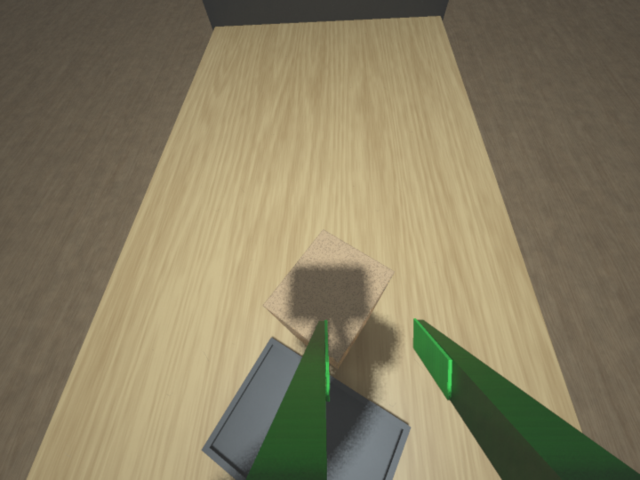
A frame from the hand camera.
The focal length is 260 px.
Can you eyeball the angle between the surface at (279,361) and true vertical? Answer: Roughly 90°.
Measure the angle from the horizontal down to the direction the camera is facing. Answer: Roughly 63°.
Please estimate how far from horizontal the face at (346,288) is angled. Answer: Roughly 0°.
